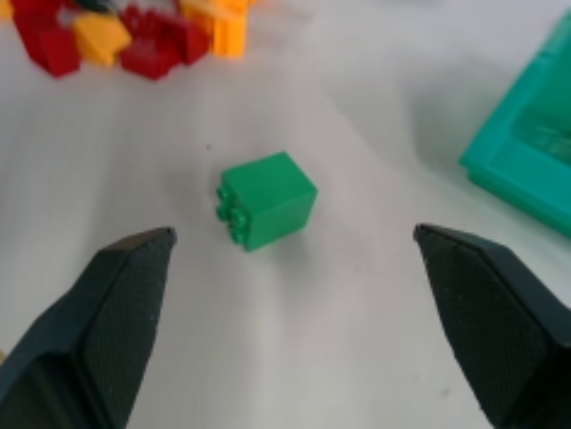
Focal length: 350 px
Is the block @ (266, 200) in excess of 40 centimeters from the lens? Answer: no
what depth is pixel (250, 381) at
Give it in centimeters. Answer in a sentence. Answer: That's 15.0 centimeters.
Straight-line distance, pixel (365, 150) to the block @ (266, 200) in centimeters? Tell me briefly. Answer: Best guess: 11.1 centimeters.
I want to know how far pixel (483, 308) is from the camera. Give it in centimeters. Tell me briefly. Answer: Close to 7.1 centimeters.
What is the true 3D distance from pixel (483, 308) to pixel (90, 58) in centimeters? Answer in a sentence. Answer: It's about 28.7 centimeters.
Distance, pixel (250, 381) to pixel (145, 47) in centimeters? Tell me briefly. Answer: Approximately 23.9 centimeters.
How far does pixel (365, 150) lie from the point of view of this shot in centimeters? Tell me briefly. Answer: Close to 25.2 centimeters.
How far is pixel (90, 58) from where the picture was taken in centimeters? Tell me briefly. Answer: Depth: 25.3 centimeters.
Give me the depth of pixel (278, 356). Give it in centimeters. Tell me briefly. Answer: 15.9 centimeters or so.
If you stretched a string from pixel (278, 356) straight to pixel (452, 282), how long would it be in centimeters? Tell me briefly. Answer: Looks like 9.8 centimeters.
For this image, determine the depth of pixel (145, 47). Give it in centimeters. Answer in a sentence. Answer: I'd estimate 25.9 centimeters.
